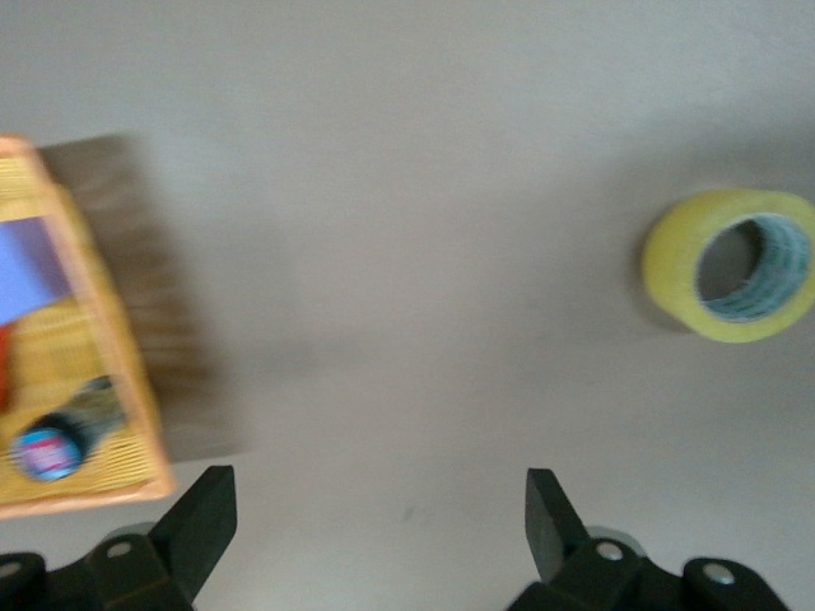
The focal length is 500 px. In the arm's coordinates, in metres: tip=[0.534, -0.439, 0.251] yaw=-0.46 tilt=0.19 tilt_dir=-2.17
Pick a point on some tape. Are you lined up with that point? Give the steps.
Tape: at (777, 295)
Spot straight below the gripper: (406, 301)
Offset right in the picture ~ 0.274 m
Offset up in the picture ~ 0.012 m
Picture right, in the arm's axes = (cos(yaw), sin(yaw)) = (cos(-0.46), sin(-0.46)) = (0.896, -0.444)
Picture up, in the arm's axes = (-sin(yaw), cos(yaw)) = (0.444, 0.896)
Move = offset right * picture right + offset up * picture up = 0.274 * (0.896, -0.444) + 0.012 * (0.444, 0.896) = (0.251, -0.111) m
Target = tip + move = (0.534, -0.439) + (0.251, -0.111) = (0.785, -0.550) m
Length of the move = sqrt(0.251**2 + (-0.111)**2) = 0.274 m
Lined up (within 0.02 m)? 0.274 >= 0.02, so no
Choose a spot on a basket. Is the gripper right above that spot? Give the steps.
Basket: at (74, 340)
Spot straight below the gripper: (406, 301)
Offset right in the picture ~ -0.282 m
Offset up in the picture ~ -0.028 m
Picture right, in the arm's axes = (cos(yaw), sin(yaw)) = (cos(-0.46), sin(-0.46)) = (0.896, -0.444)
Picture up, in the arm's axes = (-sin(yaw), cos(yaw)) = (0.444, 0.896)
Move = offset right * picture right + offset up * picture up = -0.282 * (0.896, -0.444) + (-0.028) * (0.444, 0.896) = (-0.265, 0.100) m
Target = tip + move = (0.534, -0.439) + (-0.265, 0.100) = (0.269, -0.339) m
Length of the move = sqrt((-0.265)**2 + 0.100**2) = 0.283 m
Lined up (within 0.02 m)? 0.283 >= 0.02, so no
